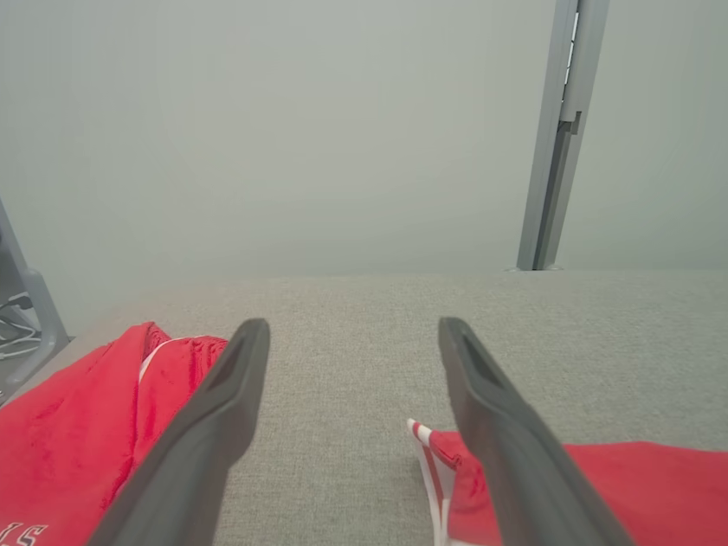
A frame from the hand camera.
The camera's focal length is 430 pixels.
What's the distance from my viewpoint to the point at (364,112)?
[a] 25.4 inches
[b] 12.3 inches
a
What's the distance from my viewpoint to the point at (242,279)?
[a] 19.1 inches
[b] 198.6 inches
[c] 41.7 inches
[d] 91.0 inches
a
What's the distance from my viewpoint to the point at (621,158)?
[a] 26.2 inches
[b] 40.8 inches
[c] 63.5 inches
a
